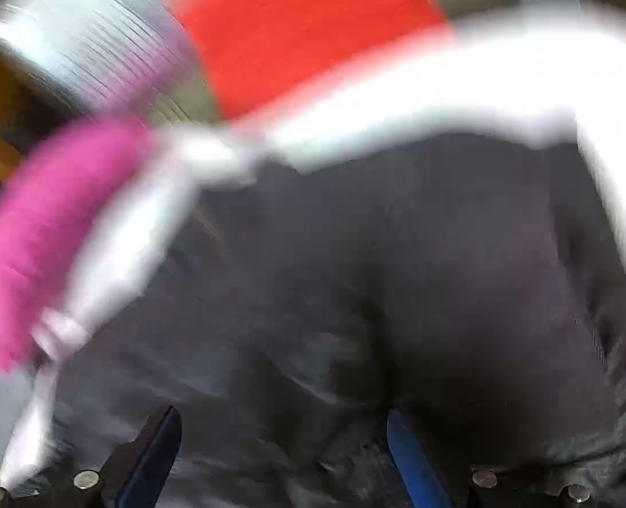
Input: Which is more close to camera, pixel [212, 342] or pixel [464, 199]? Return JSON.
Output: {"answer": "pixel [464, 199]"}
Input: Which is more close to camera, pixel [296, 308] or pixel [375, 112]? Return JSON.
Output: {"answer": "pixel [296, 308]"}
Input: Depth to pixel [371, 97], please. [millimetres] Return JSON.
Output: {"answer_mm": 320}
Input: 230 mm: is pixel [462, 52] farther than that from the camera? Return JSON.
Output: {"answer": true}
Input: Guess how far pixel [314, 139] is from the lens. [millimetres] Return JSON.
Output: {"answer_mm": 323}
